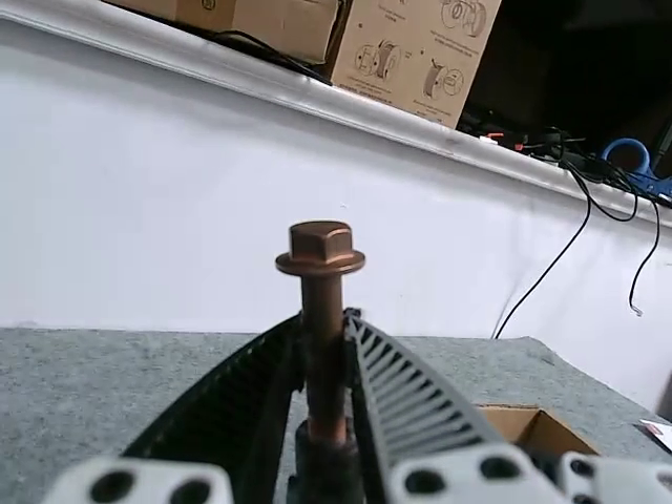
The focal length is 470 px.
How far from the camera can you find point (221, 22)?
0.353m

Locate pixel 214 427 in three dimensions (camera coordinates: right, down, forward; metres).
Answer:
(-0.023, 0.033, 0.090)

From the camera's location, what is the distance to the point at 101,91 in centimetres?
36.8

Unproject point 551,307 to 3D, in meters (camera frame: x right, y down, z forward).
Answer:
(0.348, 0.086, 0.764)

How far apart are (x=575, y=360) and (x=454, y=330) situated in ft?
1.092

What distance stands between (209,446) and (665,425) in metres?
0.660

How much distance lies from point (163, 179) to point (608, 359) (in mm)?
877

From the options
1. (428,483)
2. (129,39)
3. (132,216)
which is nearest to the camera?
(428,483)

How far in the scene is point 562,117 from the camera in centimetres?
81.4

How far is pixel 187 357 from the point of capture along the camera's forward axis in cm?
41.8

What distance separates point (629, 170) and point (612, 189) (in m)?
0.129

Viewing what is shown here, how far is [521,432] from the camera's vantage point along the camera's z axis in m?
0.410

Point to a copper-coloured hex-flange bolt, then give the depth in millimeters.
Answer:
(322, 275), 109 millimeters

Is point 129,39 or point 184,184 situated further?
point 184,184

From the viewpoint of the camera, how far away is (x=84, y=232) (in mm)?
394

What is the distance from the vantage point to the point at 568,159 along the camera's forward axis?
670mm

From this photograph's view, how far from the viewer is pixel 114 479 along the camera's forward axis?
0.073m

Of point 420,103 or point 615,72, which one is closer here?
point 420,103
